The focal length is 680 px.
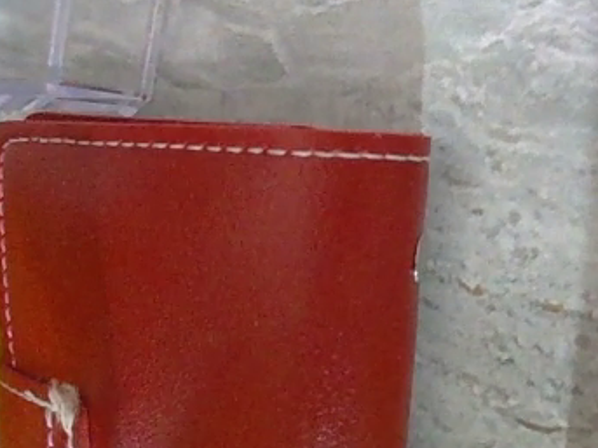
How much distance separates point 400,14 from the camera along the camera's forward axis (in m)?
0.096

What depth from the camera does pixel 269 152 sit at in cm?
8.5

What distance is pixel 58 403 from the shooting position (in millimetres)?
107

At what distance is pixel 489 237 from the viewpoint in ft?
0.303

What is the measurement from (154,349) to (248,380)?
16 mm

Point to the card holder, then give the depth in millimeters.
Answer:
(211,380), 93 millimeters

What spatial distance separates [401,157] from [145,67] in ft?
0.185

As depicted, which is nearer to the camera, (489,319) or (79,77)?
(489,319)

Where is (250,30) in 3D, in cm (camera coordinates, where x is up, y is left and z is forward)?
(3.0, 0.7, 10.9)

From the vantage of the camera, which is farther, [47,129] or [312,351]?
[47,129]

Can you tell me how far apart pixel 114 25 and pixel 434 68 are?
6.0 cm

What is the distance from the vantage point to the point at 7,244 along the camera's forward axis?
0.375 ft

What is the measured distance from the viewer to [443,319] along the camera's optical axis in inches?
3.81

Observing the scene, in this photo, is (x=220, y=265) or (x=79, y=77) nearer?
(x=220, y=265)

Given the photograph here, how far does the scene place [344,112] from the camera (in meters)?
0.102

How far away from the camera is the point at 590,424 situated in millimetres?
87

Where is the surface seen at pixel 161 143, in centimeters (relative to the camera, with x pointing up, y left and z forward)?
(1.1, 1.8, 9.3)
